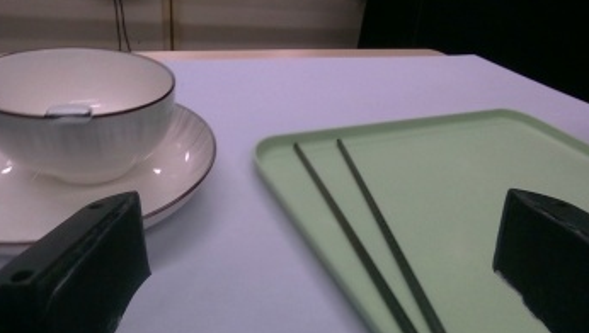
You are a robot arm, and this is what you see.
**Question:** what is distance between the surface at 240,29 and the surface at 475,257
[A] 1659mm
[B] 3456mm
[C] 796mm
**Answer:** A

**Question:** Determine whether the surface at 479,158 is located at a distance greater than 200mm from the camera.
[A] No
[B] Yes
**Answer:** B

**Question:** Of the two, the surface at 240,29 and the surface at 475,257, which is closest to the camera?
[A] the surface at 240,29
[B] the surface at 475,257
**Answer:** B

